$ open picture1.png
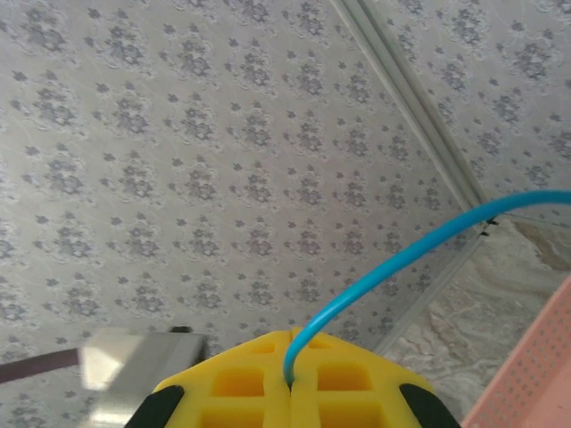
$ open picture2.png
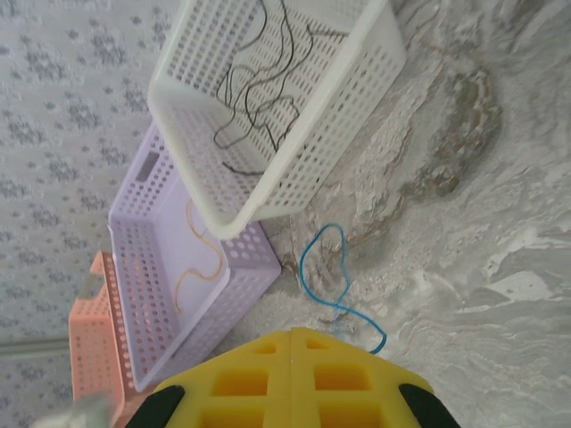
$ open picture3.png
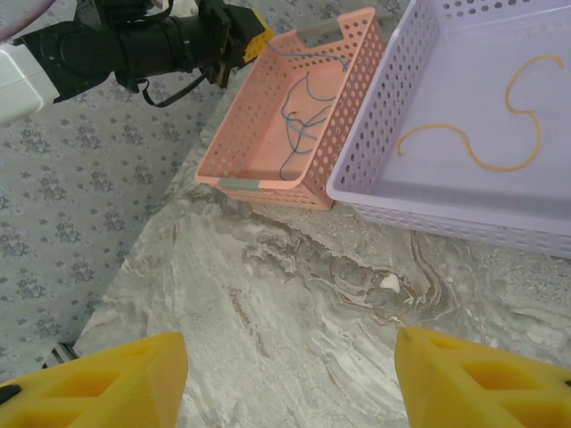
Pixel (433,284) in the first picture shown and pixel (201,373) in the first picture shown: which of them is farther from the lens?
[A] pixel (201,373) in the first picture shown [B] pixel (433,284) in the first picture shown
B

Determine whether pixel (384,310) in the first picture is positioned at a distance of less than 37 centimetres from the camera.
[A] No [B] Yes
A

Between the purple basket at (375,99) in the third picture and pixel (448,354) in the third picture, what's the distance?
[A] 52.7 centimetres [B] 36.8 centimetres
B

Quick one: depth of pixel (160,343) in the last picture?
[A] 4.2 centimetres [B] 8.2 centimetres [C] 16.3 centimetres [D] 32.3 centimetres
B

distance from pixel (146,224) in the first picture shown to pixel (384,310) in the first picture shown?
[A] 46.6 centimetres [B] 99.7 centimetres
A

